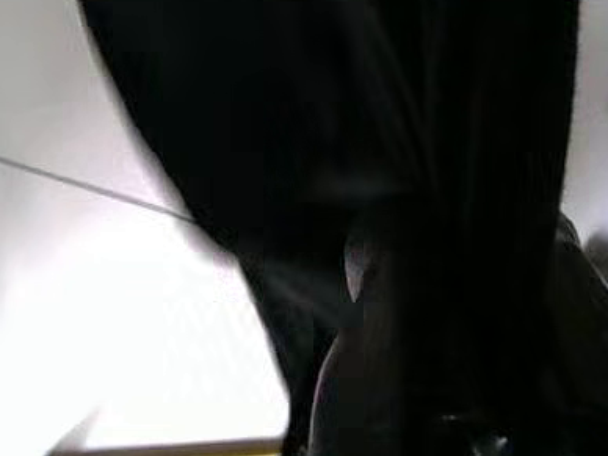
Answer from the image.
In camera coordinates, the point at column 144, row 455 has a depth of 34.2 inches.
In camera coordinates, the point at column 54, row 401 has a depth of 31.5 inches.
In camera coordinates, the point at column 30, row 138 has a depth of 26.3 inches.
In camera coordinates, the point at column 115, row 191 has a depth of 28.6 inches.
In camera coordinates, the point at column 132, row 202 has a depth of 29.1 inches.
